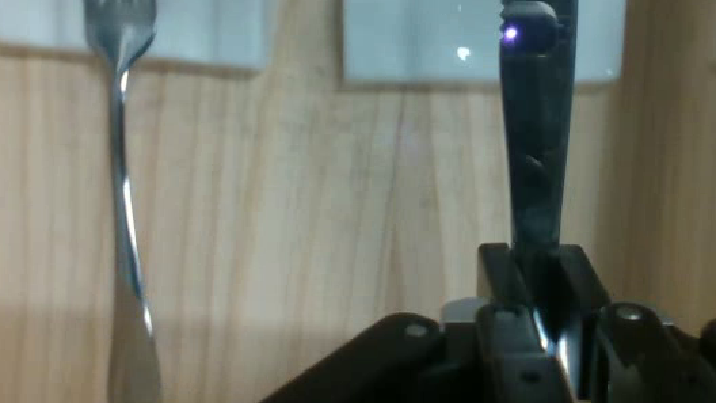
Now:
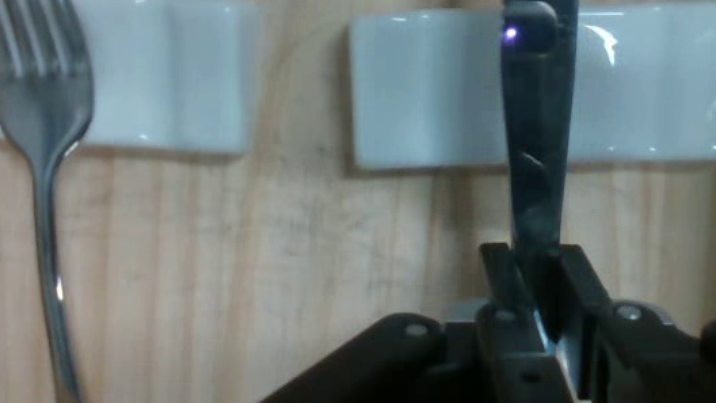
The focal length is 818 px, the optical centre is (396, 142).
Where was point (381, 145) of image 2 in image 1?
[365, 66]
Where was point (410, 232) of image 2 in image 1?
[384, 135]
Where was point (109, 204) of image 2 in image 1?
[160, 107]
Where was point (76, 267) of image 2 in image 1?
[135, 157]
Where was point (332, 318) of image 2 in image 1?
[324, 198]
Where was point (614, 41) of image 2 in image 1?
out of view
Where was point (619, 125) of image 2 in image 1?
hidden
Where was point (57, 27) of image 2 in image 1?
out of view
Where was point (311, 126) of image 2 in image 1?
[313, 54]
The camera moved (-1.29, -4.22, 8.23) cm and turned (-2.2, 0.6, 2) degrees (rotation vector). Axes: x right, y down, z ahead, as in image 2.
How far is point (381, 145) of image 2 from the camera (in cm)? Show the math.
Match in image 1: (365, 66)
Lens distortion: small
Without the rotation = (365, 66) rotated by (2.2, -0.6, -2) degrees = (353, 35)
Parallax in y = 35 − 145 = -110 px
Pixels from centre = 35 − 142 = -107 px
Depth = (focal length × move down − pixels from centre × move ahead) ÷ parallax = (818 × (-4.22) − (-107) × 8.23) ÷ (-110) = (-3451.96 − (-880.61)) ÷ (-110) = -2571.35 ÷ (-110) = 23.4 cm
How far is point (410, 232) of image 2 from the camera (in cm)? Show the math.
Match in image 1: (384, 135)
Lens distortion: small
Without the rotation = (384, 135) rotated by (2.2, -0.6, -2) degrees = (375, 104)
Parallax in y = 104 − 232 = -128 px
Pixels from centre = 104 − 142 = -38 px
Depth = (focal length × move down − pixels from centre × move ahead) ÷ parallax = (818 × (-4.22) − (-38) × 8.23) ÷ (-128) = (-3451.96 − (-312.74)) ÷ (-128) = -3139.22 ÷ (-128) = 24.5 cm
